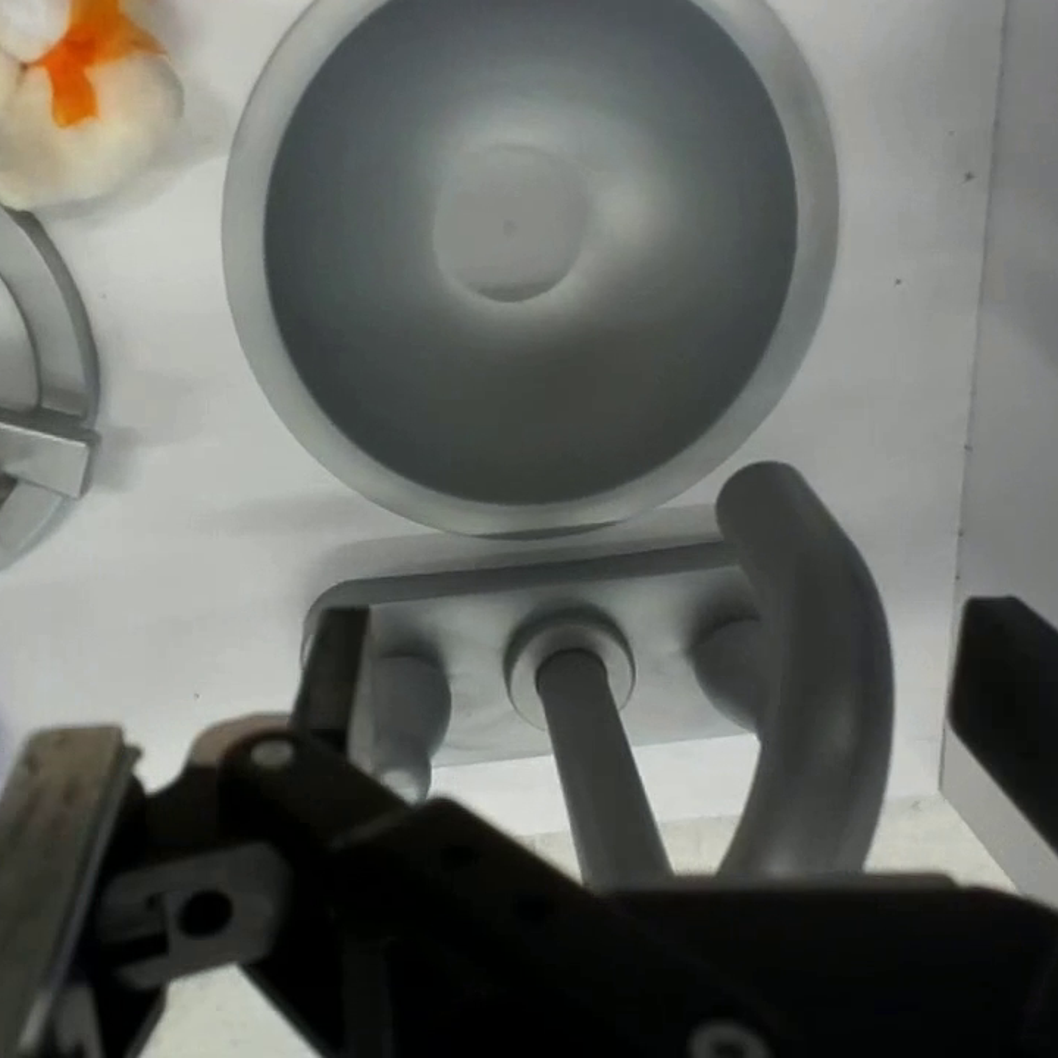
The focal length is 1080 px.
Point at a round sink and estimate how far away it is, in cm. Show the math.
Position in the image: (509, 397)
Opposite edges: (224, 268), (833, 268)
Apparent size = 833 − 224 = 609 px
Real size ≈ 16.3 cm
Depth = focal length × real size / apparent size = 1080 × 16.3 / 609 = 28.9 cm
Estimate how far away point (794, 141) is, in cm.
28.0
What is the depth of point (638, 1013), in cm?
7.3
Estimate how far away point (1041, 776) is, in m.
0.141
